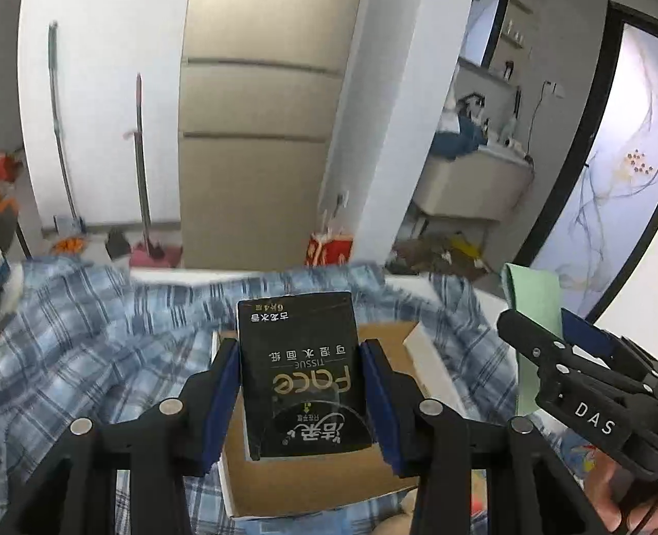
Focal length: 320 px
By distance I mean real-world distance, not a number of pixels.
straight-line distance the spot at pixel (x=424, y=359) to the spot at pixel (x=544, y=182): 1.887 meters
farther one between the spot at pixel (x=307, y=64) and the spot at pixel (x=277, y=360): The spot at pixel (x=307, y=64)
the spot at pixel (x=544, y=182) distance to camera: 1.608 meters
camera-to-spot at pixel (x=538, y=449) distance: 0.057 meters
the spot at pixel (x=155, y=221) or the spot at pixel (x=424, y=359) in front: The spot at pixel (x=424, y=359)
